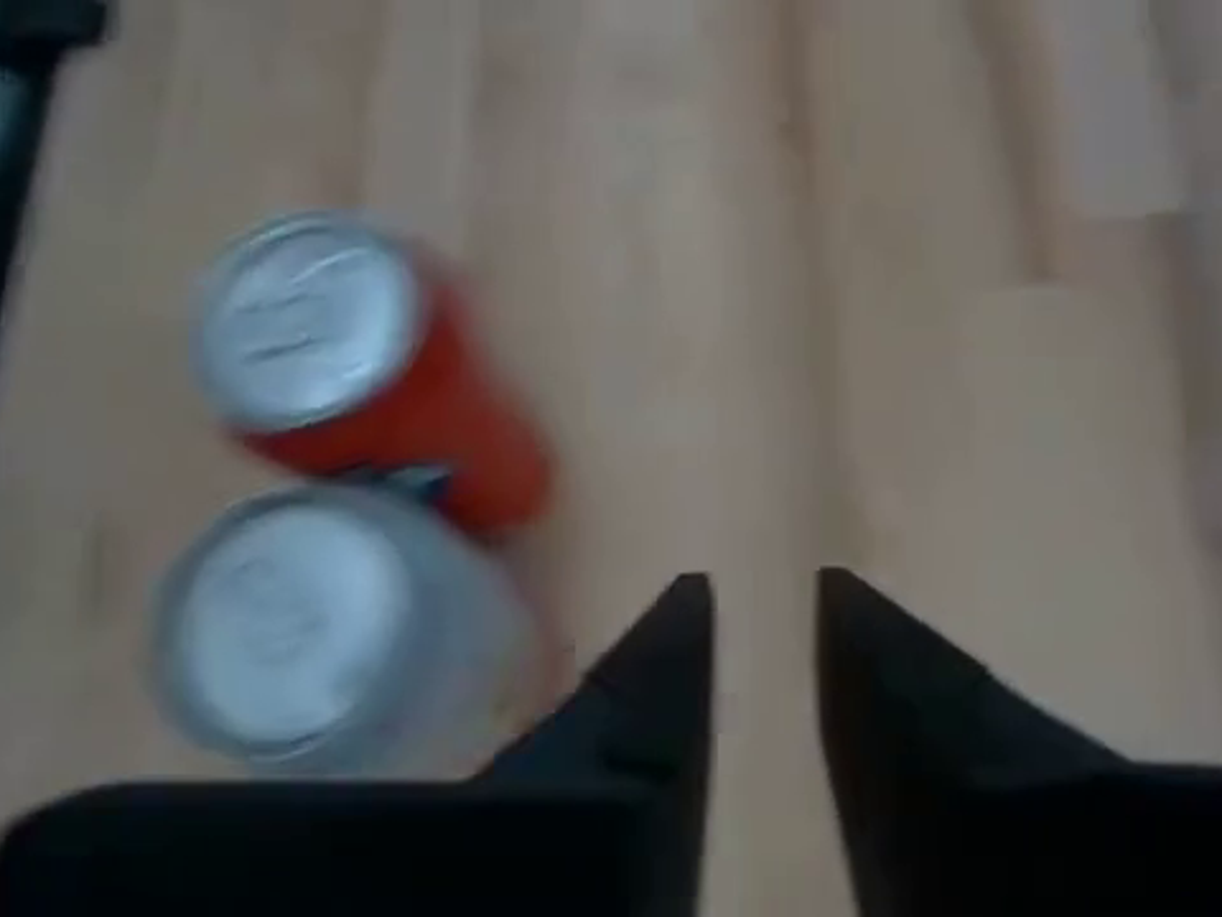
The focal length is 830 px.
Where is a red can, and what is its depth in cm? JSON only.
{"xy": [337, 360], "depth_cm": 17.8}
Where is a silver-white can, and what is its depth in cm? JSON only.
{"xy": [347, 648], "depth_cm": 15.9}
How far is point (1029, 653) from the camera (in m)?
0.261
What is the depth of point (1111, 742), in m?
0.252
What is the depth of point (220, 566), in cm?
16.7
